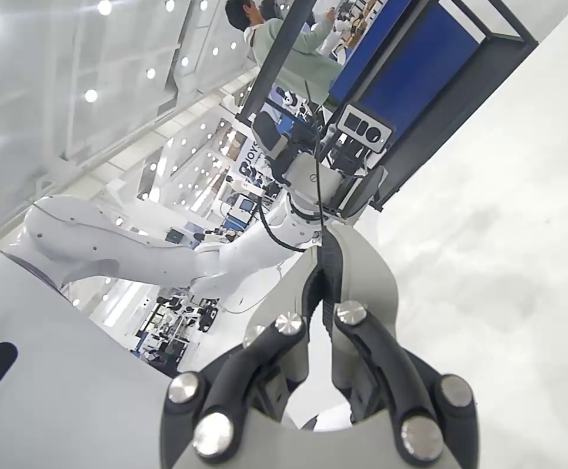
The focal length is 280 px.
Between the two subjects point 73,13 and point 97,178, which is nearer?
point 73,13

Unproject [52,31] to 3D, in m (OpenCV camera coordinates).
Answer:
(-2.634, -2.305, 3.269)

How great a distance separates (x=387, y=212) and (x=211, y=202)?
6.053 m

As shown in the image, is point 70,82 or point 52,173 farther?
point 52,173

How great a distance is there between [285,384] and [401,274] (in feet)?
1.294

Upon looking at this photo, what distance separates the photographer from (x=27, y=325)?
31.1 cm

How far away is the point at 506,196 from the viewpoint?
320 millimetres

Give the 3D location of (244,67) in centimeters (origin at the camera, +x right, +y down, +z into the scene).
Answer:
(-87.8, -395.1, 683.6)

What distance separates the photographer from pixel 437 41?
47.43 inches

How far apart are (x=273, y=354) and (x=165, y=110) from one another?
6837mm

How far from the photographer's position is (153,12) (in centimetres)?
436.9

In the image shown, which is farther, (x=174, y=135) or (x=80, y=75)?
(x=174, y=135)

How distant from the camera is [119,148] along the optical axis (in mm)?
5252

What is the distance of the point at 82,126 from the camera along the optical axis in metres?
4.469

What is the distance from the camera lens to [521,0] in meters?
1.791

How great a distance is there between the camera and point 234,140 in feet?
21.720

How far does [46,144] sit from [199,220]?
2730mm

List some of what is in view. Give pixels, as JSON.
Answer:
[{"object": "zip tie", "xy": [318, 159]}]
